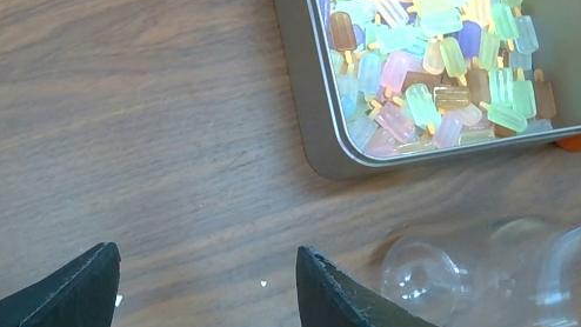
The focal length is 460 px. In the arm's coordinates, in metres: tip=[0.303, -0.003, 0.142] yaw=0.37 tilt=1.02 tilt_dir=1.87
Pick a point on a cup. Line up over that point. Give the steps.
Cup: at (483, 272)
Going straight down, the gripper lands at: (189, 257)
Offset right in the image: about 0.198 m
Offset up in the image: about -0.008 m
Image right, in the arm's axes = (cos(yaw), sin(yaw)) = (cos(0.37), sin(0.37)) = (0.932, 0.362)
Image up, in the arm's axes = (-sin(yaw), cos(yaw)) = (-0.362, 0.932)
Move = offset right * image right + offset up * image up = 0.198 * (0.932, 0.362) + (-0.008) * (-0.362, 0.932) = (0.187, 0.064) m
Goal = tip + move = (0.303, -0.003) + (0.187, 0.064) = (0.490, 0.061) m
Length of the move = sqrt(0.187^2 + 0.064^2) = 0.198 m
Already lined up (within 0.02 m)? 0.198 >= 0.02, so no
